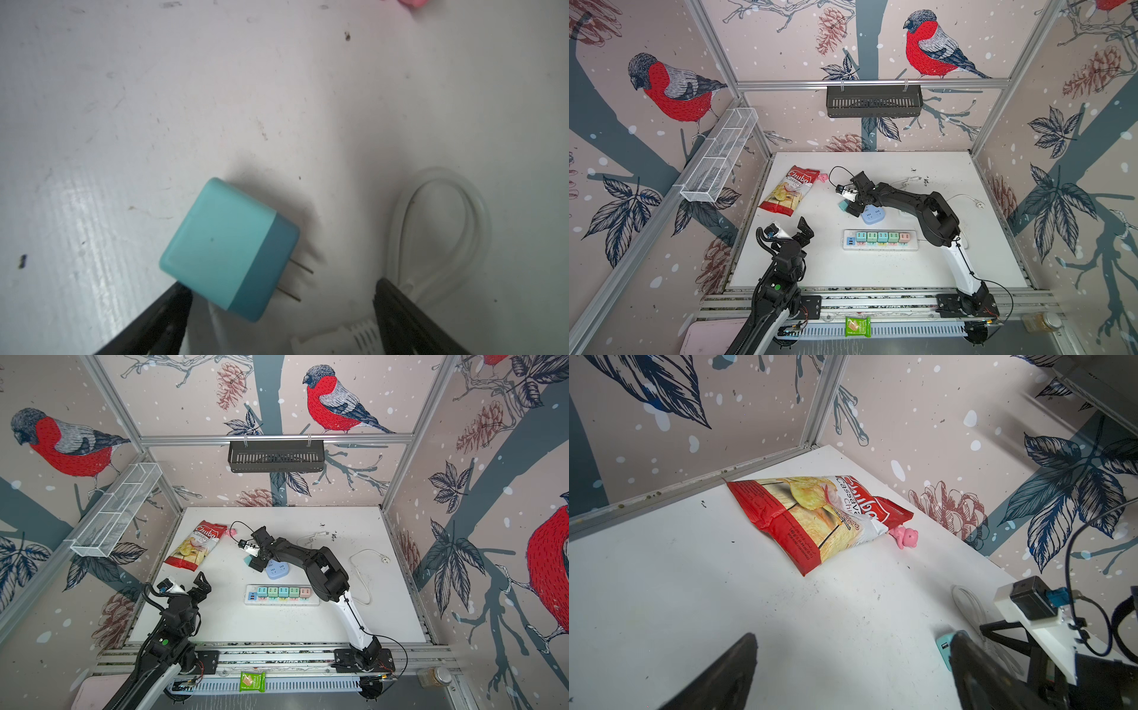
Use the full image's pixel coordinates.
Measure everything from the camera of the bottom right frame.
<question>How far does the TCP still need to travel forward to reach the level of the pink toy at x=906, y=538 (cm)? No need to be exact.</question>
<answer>About 29 cm.</answer>
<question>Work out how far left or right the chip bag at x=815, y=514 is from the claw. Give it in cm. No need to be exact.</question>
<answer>Best guess: 5 cm to the left.</answer>
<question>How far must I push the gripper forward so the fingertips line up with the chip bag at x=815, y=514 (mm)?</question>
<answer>Still 184 mm.</answer>
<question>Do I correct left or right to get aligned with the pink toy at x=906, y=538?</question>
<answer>Right, I think.</answer>
